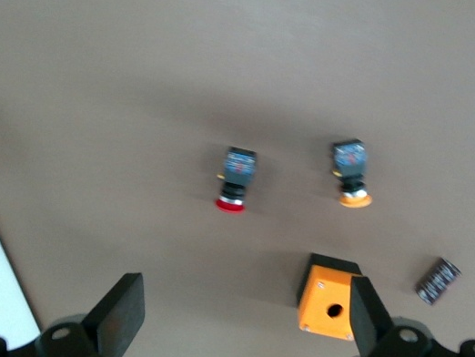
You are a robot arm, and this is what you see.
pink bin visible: 0
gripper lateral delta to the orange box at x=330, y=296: 8.5 cm to the right
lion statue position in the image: not in frame
